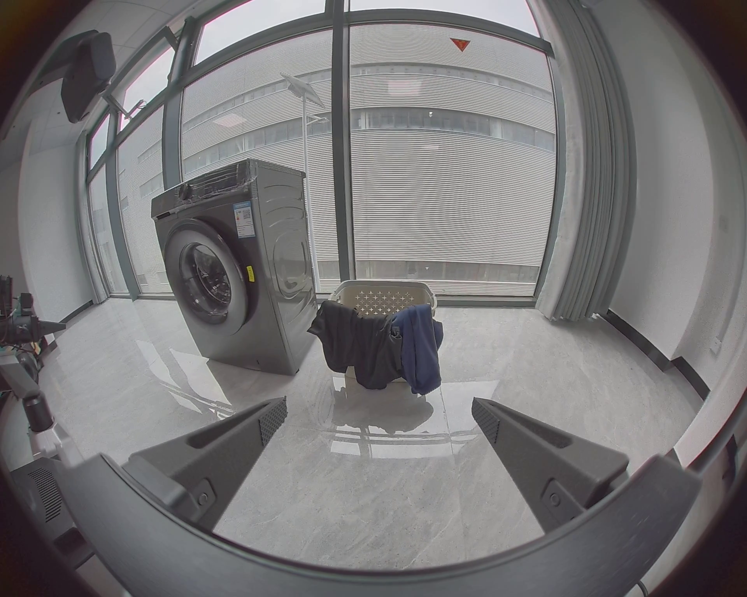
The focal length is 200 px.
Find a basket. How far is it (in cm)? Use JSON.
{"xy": [374, 297], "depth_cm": 89.0}
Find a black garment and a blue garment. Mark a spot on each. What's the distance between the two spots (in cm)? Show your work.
Black garment: at (356, 341), depth ≈ 64.9 cm
Blue garment: at (421, 332), depth ≈ 61.0 cm
Difference in the image plane ≈ 20.5 cm
Depth difference = 64.9 − 61.0 = 3.9 cm
Total distance = √(difference in the image plane² + depth difference²) = √(20.5² + 3.9²) = 20.9 cm
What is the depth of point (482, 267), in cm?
132.2
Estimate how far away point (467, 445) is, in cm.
52.3
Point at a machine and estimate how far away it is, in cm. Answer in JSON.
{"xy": [232, 231], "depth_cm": 54.2}
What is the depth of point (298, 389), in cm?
75.5
